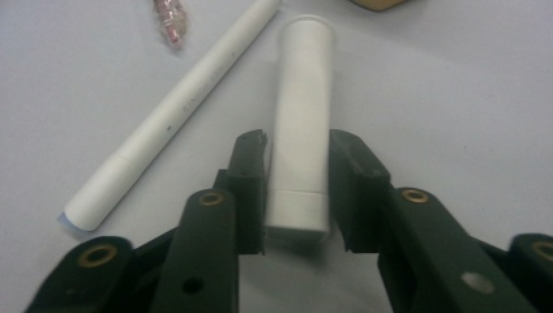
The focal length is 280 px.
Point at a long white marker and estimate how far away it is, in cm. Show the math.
Pixel: (176, 108)
Endpoints: (162, 101), (184, 120)
Apparent size = √((184 − 162)² + (120 − 101)²) = 29 px
True size ≈ 1.2 cm
Distance from the camera = focal length × true size ÷ apparent size = 280 × 1.2 ÷ 29 = 11.6 cm
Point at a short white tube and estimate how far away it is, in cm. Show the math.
Pixel: (303, 84)
Endpoints: (275, 131), (329, 132)
Apparent size = √((329 − 275)² + (132 − 131)²) = 54 px
True size ≈ 1.8 cm
Distance from the camera = focal length × true size ÷ apparent size = 280 × 1.8 ÷ 54 = 9.3 cm
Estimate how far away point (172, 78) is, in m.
0.14
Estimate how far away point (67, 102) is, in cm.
12.9
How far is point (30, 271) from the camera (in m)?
0.09
